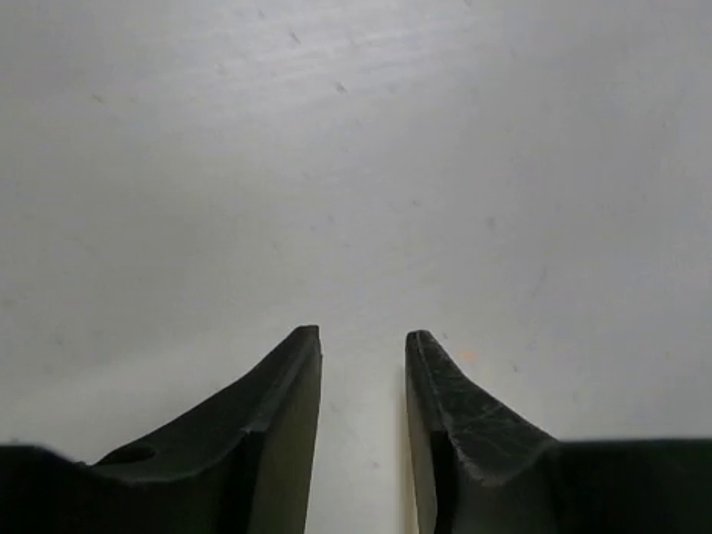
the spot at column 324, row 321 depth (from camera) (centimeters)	23.9
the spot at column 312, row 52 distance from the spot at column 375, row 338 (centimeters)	11.5
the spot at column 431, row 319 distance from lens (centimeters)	24.8
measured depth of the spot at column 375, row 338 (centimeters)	24.3
